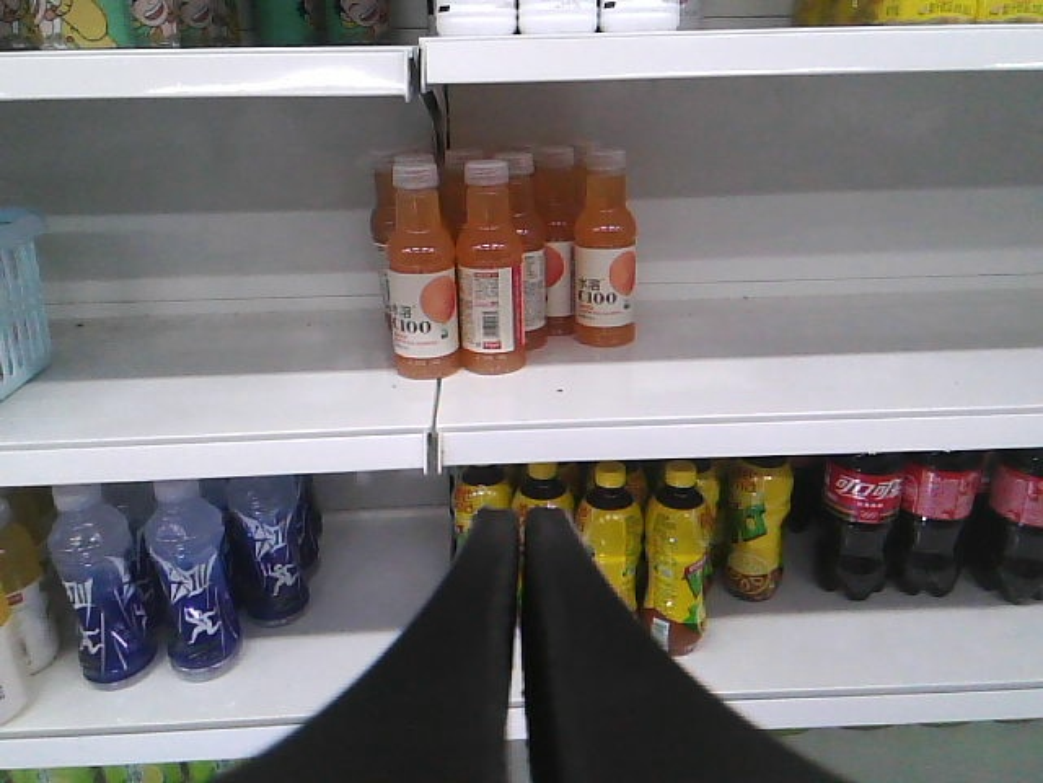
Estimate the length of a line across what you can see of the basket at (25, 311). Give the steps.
Physical span ~ 15.9 cm
Edge pixels: (25, 211), (25, 382)
Apparent span = 382 - 211 = 171 px
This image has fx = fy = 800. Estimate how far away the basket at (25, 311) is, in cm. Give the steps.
Depth = focal length * physical span / apparent span = 800 * 15.9 / 171 = 74.4 cm
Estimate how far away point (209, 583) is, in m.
0.79
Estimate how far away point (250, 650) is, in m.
0.86
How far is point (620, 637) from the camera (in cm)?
8.2
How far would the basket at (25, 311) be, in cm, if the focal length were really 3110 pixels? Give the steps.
Depth = focal length * physical span / apparent span = 3110 * 15.9 / 171 = 289.2 cm
